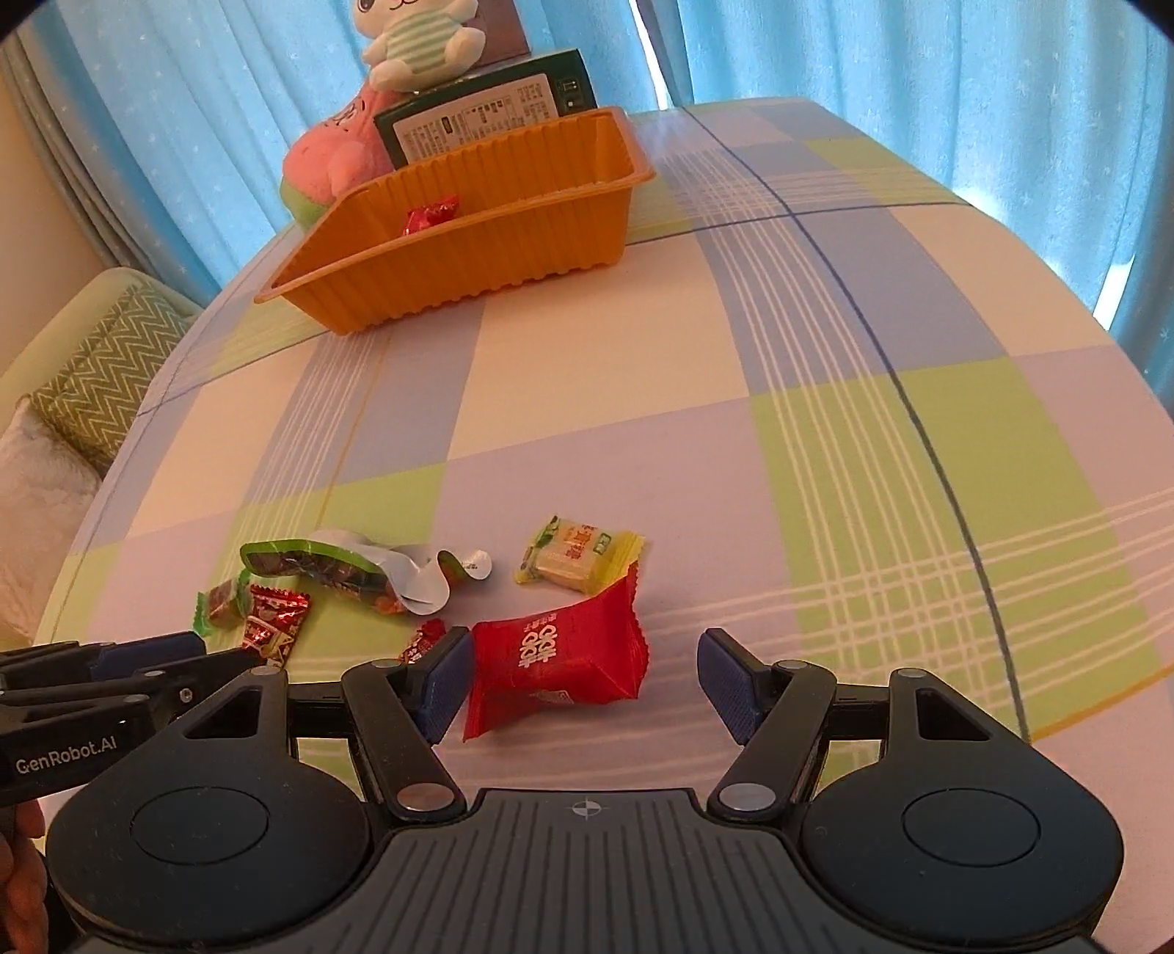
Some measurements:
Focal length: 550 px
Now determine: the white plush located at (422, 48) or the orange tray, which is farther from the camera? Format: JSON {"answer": "white plush"}
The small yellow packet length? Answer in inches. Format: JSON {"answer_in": 1.5}
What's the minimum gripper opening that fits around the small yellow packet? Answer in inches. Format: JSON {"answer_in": 1.0}
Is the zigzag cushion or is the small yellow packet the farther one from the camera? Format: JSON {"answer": "zigzag cushion"}
